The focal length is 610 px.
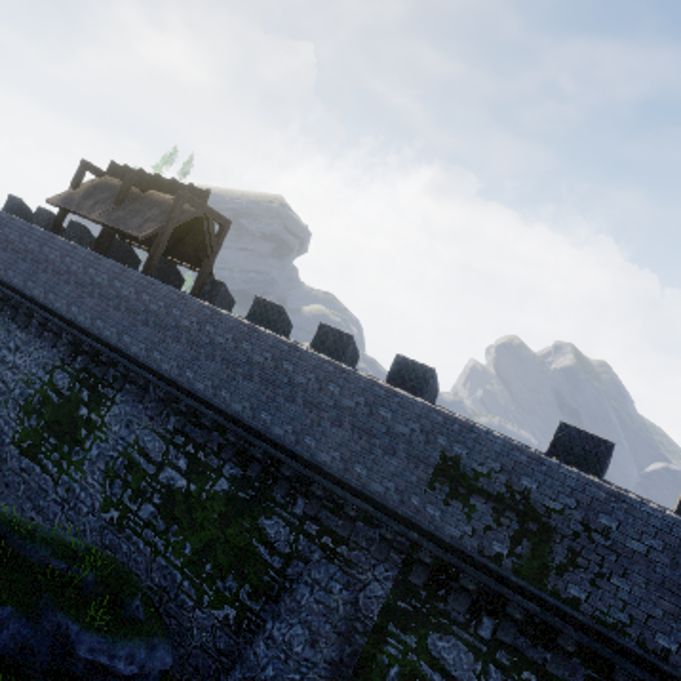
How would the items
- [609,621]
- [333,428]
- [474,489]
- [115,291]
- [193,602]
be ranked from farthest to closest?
[115,291] → [193,602] → [333,428] → [474,489] → [609,621]

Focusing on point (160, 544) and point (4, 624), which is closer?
point (4, 624)

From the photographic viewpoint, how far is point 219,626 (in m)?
16.3

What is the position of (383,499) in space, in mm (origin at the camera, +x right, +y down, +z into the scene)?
(860, 3676, 14770)

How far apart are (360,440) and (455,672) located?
520 cm

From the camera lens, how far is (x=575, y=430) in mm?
17572

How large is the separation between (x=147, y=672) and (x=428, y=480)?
7.90 meters

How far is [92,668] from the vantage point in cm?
1335

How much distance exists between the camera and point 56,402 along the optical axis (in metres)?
20.6

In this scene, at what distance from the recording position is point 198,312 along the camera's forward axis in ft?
59.7

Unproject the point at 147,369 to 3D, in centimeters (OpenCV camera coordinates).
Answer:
(-620, 93, 1862)

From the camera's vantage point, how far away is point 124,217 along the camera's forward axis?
2122 centimetres

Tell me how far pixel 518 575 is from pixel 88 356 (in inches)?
580

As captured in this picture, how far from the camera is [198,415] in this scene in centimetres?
1801

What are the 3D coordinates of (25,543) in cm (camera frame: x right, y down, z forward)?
(-797, 511, 1450)

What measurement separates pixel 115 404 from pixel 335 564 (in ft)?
29.5

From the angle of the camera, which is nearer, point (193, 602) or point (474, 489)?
point (474, 489)

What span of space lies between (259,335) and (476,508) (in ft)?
23.3

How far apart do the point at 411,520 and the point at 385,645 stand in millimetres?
2981

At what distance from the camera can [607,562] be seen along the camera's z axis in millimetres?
12871

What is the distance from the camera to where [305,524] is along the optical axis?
52.4ft

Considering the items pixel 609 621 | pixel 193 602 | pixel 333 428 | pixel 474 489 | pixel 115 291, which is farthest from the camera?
pixel 115 291

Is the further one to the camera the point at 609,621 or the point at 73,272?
the point at 73,272
